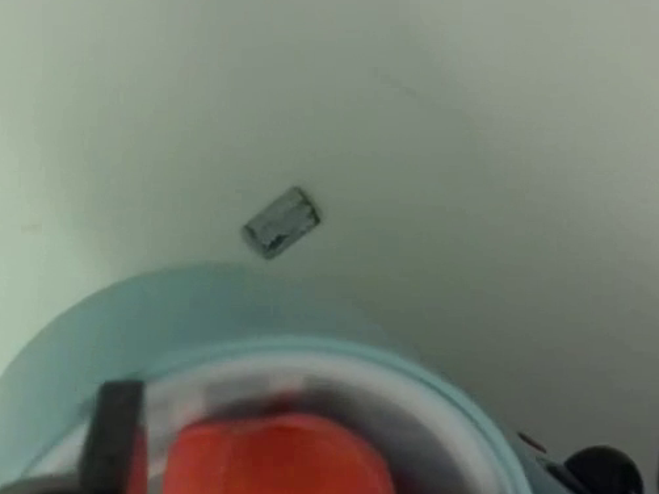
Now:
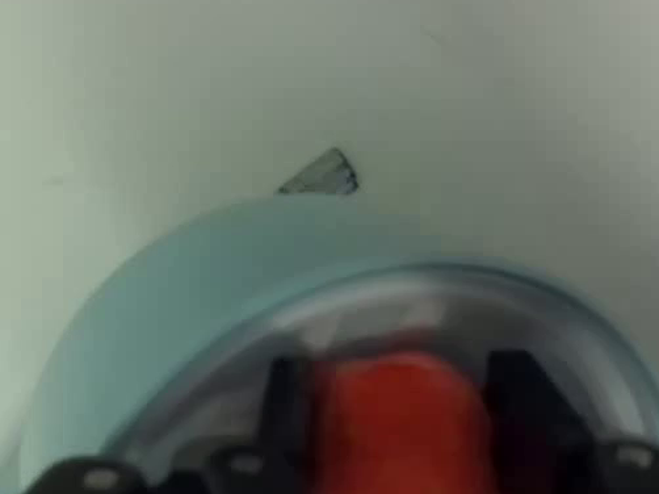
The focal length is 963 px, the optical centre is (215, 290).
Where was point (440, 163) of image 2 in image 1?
[399, 196]
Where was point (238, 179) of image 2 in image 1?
[203, 219]
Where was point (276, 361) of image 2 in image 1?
moved
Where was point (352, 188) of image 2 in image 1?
[313, 224]
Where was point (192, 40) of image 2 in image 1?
[152, 93]
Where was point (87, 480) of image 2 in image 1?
on the gripper
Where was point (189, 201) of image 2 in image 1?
[157, 241]
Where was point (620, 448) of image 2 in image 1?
on the gripper
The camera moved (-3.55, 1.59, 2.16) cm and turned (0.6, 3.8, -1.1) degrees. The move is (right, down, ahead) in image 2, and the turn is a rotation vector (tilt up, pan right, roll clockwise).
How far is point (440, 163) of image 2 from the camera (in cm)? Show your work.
In image 1: (399, 196)
Lens distortion: small
With the camera's turn undone = (399, 196) rotated by (-0.6, -3.8, 1.1) degrees = (335, 210)
Parallax in x = 335 − 440 = -105 px
Pixels from centre = 335 − 215 = 120 px
Depth = (focal length × move right − pixels from centre × move ahead) ÷ parallax = (963 × (-3.55) − 120 × 2.16) ÷ (-105) = (-3418.65 − 259.2) ÷ (-105) = -3677.85 ÷ (-105) = 35.0 cm
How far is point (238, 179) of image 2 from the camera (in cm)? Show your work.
In image 1: (203, 219)
Lens distortion: small
With the camera's turn undone = (203, 219) rotated by (-0.6, -3.8, 1.1) degrees = (140, 228)
Parallax in x = 140 − 238 = -98 px
Pixels from centre = 140 − 215 = -75 px
Depth = (focal length × move right − pixels from centre × move ahead) ÷ parallax = (963 × (-3.55) − (-75) × 2.16) ÷ (-98) = (-3418.65 − (-162)) ÷ (-98) = -3256.65 ÷ (-98) = 33.2 cm
